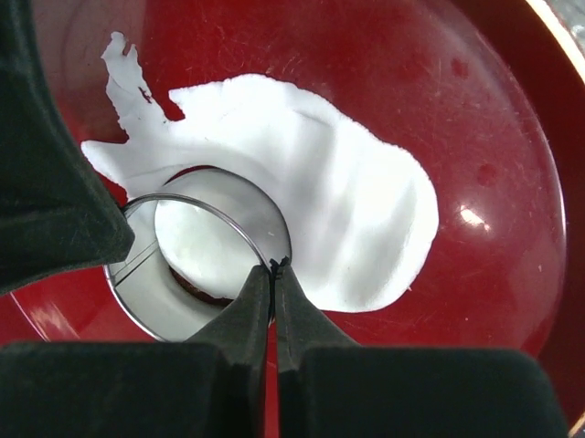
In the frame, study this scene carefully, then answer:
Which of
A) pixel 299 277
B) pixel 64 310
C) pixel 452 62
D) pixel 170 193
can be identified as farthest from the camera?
pixel 64 310

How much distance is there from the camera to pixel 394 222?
14.6cm

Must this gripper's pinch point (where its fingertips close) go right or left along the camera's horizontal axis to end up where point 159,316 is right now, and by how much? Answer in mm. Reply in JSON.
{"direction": "left", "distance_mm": 43}

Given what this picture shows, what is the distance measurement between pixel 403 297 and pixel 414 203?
0.137ft

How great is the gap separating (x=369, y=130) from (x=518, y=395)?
114 mm

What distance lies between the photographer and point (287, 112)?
14.1 cm

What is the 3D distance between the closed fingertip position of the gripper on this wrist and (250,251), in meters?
0.01

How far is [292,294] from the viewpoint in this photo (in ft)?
0.36

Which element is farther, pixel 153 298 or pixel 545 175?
pixel 153 298

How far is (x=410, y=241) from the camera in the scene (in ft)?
0.48

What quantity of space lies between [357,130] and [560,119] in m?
0.06

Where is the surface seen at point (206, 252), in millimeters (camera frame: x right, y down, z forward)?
(-37, 14, 167)

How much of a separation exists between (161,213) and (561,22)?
15.1cm

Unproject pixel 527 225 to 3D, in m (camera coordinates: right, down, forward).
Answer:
(0.081, 0.002, 0.138)

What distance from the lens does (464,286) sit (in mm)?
154

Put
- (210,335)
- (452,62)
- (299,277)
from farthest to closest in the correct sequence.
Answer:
(299,277)
(452,62)
(210,335)

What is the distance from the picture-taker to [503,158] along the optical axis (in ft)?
0.43

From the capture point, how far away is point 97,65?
0.15m

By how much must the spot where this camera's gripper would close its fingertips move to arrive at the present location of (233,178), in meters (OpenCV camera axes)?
(-0.010, -0.035, 0.006)

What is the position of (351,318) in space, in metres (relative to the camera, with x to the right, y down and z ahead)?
(0.025, 0.043, 0.170)

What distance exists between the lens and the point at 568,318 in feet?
0.47

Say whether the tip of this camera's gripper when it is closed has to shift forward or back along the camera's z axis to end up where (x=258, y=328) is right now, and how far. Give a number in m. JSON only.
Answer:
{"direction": "back", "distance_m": 0.062}

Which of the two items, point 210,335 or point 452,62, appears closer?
point 210,335

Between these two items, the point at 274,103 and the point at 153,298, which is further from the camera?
the point at 153,298

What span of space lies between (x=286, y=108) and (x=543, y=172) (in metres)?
0.09

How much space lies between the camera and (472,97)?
125mm

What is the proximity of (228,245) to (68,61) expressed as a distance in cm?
9.6
